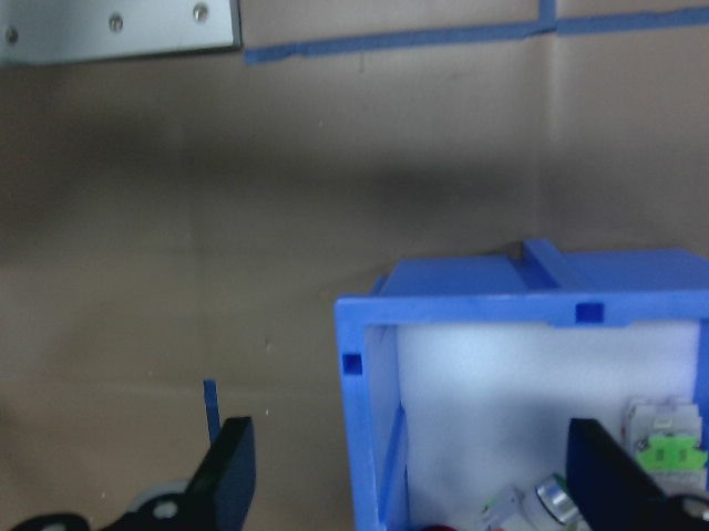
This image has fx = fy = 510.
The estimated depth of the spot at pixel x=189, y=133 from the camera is 33.8 cm.
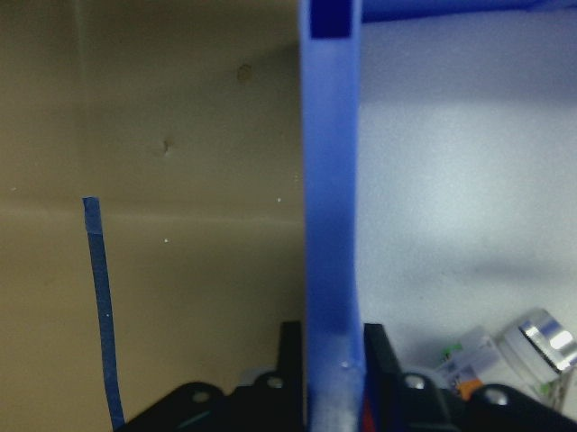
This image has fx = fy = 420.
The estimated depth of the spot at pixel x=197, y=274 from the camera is 24.0 cm.
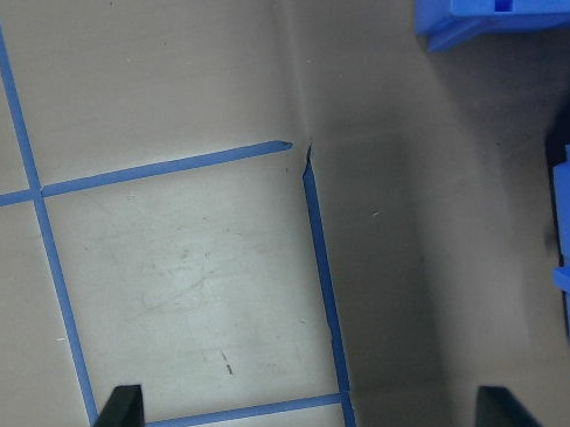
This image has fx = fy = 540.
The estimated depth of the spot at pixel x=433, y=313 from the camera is 48.6 cm.
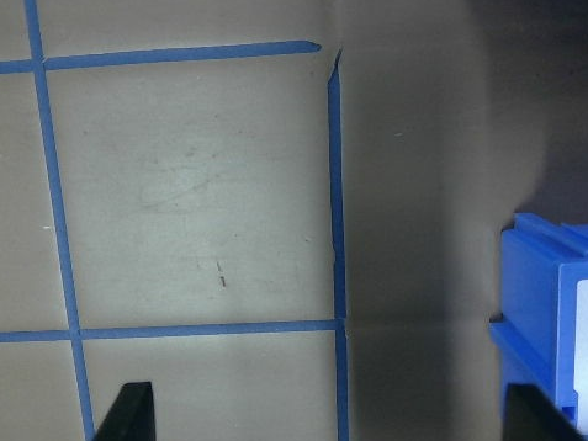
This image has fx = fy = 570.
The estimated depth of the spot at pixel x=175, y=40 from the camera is 45.1 cm.
